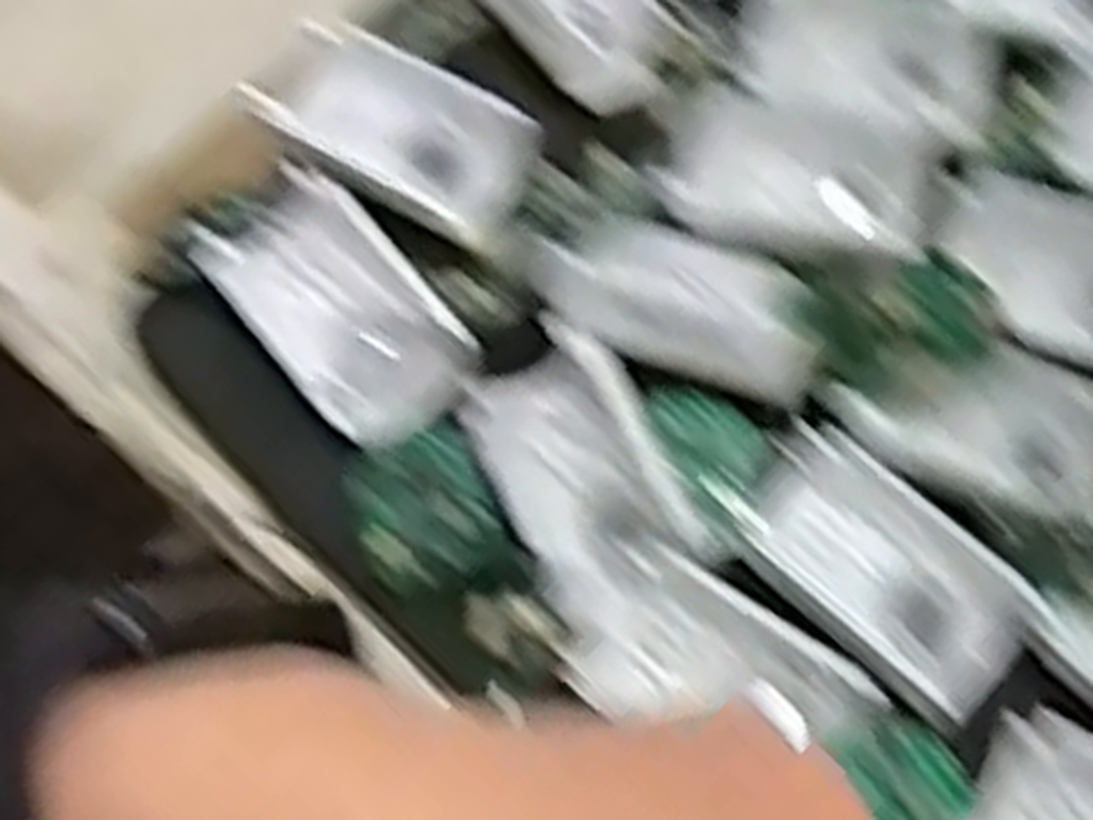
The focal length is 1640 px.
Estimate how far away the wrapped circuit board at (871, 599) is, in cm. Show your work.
Endpoints: (768, 473), (1006, 677)
Physical span: about 6.7 cm
Span in the image = sqrt((1006 - 768)^2 + (677 - 473)^2) = 313 px
Distance from the camera = focal length * physical span / span in the image = 1640 * 6.7 / 313 = 35.1 cm
